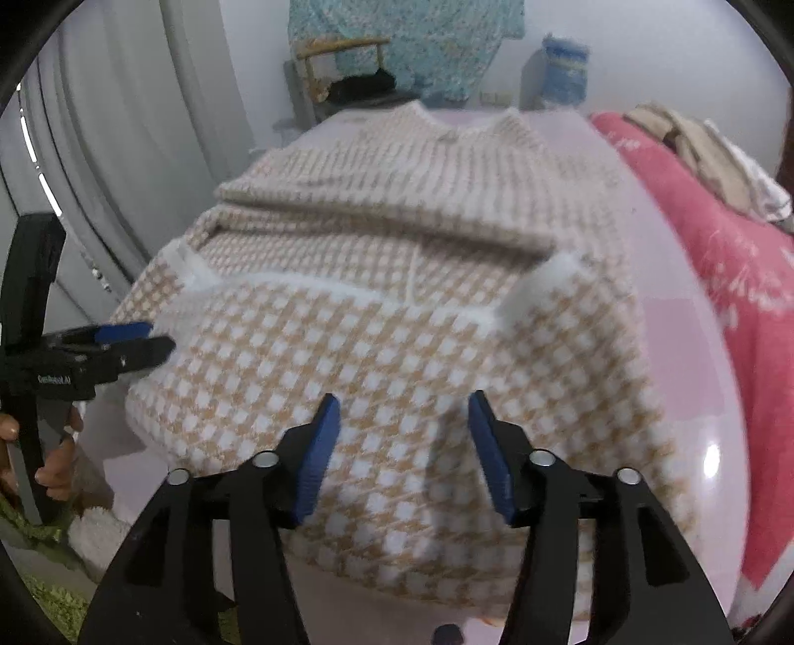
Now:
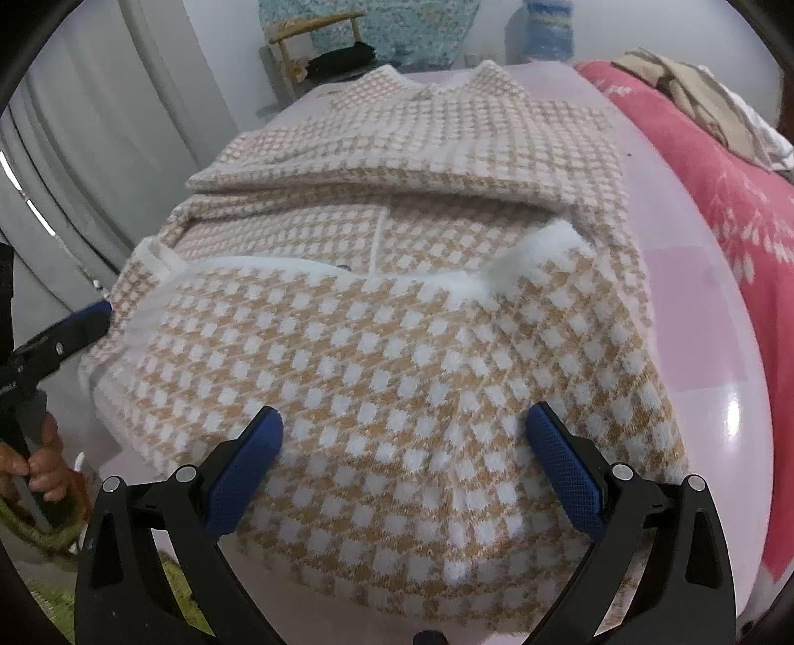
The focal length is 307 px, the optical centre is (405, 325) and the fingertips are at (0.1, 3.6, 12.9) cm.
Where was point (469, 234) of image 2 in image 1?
[492, 277]
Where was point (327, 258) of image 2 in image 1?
[366, 285]
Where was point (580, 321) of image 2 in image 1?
[583, 339]
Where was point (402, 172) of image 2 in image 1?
[439, 216]
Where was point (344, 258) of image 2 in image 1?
[382, 287]
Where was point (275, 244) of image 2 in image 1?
[311, 265]
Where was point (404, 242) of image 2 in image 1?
[434, 279]
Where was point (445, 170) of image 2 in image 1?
[477, 217]
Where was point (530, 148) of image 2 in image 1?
[549, 202]
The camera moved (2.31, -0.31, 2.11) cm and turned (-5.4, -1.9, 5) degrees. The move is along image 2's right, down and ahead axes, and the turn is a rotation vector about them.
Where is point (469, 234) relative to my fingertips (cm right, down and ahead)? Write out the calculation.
Same point in image 1: (492, 277)
Lens distortion: small
Corrected for the turn = (492, 277) rotated by (5.4, 1.9, -5) degrees = (499, 238)
Shift in x = 499 - 469 = 30 px
Pixels from centre = 499 - 405 = 94 px
Depth = (focal length · move right - pixels from centre · move ahead) / shift = (307 · 2.31 - 94 · 2.11) / 30 = (709.17 - 198.34) / 30 = 510.83 / 30 = 17.0 cm
Right of the camera ≈ 3.7 cm
Down from the camera ≈ -5.3 cm
From the fingertips = (right, down, depth) - fingertips = (3.7, -5.3, 17.0) - (0.1, 3.6, 12.9) = (3.6, -8.9, 4.1) cm
Would closing now pinch that exact spot? no
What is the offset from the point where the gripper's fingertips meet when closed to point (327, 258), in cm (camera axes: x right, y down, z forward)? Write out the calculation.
Same point in image 1: (366, 285)
Lens distortion: small
Corrected for the turn = (366, 285) rotated by (5.4, 1.9, -5) degrees = (371, 259)
Shift in x = 371 - 327 = 44 px
Pixels from centre = 371 - 405 = -34 px
Depth = (focal length · move right - pixels from centre · move ahead) / shift = (307 · 2.31 - (-34) · 2.11) / 44 = (709.17 - (-71.74)) / 44 = 780.91 / 44 = 17.7 cm
Right of the camera ≈ -4.7 cm
Down from the camera ≈ -4.1 cm
From the fingertips = (right, down, depth) - fingertips = (-4.7, -4.1, 17.7) - (0.1, 3.6, 12.9) = (-4.8, -7.7, 4.8) cm
Would closing now pinch that exact spot? no
